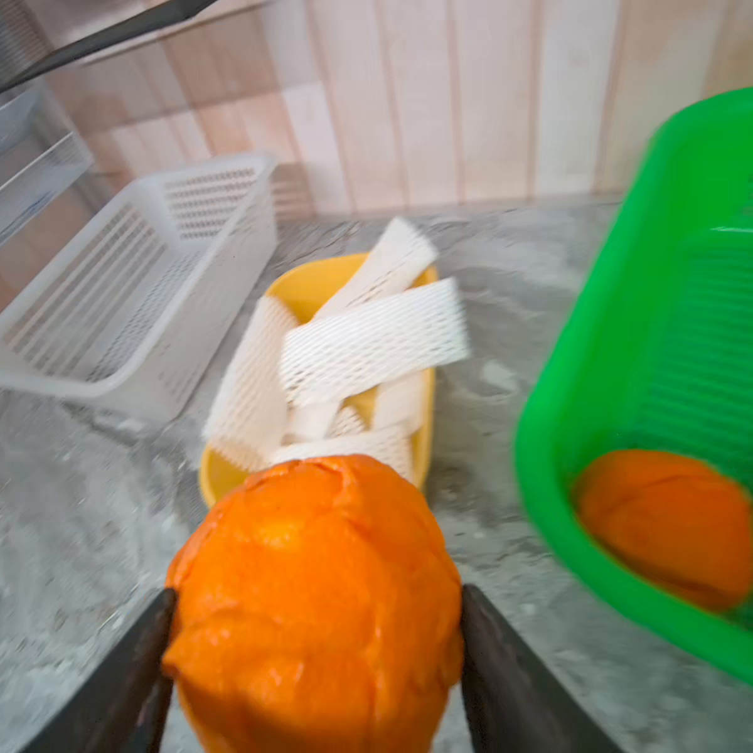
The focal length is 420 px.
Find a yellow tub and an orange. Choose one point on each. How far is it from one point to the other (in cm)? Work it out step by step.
Yellow tub: at (315, 280), depth ≈ 41.5 cm
Orange: at (315, 657), depth ≈ 7.2 cm
Difference in the image plane ≈ 12.9 cm
Depth difference = 41.5 − 7.2 = 34.3 cm
Total distance = √(difference in the image plane² + depth difference²) = √(12.9² + 34.3²) = 36.6 cm
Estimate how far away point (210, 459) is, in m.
0.306
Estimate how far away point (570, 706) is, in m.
0.063
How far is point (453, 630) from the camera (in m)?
0.086
